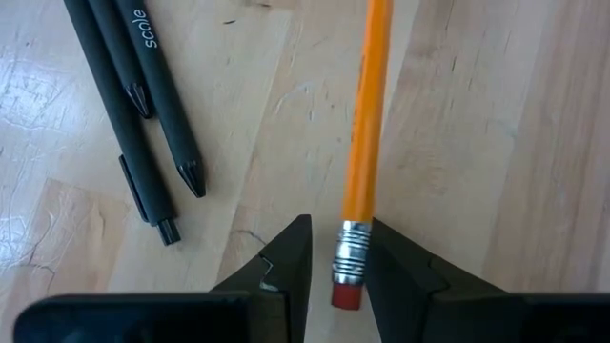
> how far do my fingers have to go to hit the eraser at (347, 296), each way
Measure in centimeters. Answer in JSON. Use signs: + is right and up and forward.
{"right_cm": 0.0, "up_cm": -0.3, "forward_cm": -3.1}
